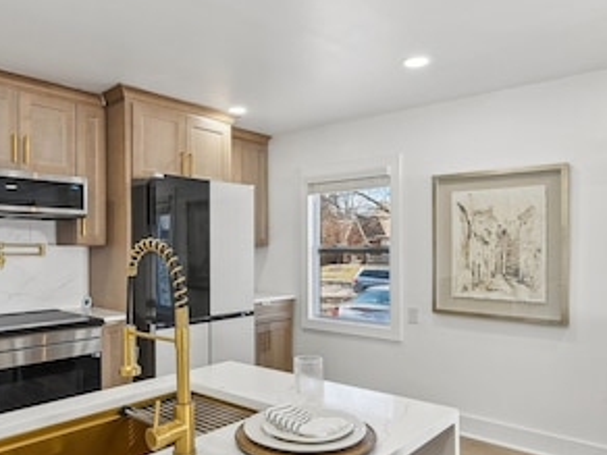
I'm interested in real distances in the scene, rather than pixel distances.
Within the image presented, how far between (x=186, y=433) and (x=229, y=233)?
2557 mm

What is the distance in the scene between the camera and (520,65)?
3.14 metres

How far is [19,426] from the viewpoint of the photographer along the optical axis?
128 centimetres

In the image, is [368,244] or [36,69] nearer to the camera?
[36,69]

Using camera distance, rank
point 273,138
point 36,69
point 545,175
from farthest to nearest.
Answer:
point 273,138 → point 545,175 → point 36,69

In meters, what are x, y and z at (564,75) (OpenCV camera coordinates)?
(1.57, -0.92, 3.36)

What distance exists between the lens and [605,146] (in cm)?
323

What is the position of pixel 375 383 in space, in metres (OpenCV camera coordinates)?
(0.54, 1.23, 4.13)

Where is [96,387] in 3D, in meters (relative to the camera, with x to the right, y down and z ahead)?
(-1.24, 0.95, 2.97)

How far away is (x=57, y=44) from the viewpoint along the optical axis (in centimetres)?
256

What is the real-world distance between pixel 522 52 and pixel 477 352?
1933 millimetres

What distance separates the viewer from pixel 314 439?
46.9 inches

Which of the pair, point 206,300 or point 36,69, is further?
point 206,300

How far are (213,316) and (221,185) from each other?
2.99 ft

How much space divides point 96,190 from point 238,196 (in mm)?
977

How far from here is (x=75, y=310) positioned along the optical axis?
10.9 feet

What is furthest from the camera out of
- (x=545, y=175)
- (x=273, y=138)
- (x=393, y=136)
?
(x=273, y=138)

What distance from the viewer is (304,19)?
2.41m

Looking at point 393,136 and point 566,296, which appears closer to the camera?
point 566,296

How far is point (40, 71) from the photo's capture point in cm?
293

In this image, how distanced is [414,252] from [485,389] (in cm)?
105

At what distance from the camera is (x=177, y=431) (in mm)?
1123

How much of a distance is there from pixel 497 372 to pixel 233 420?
8.37 ft
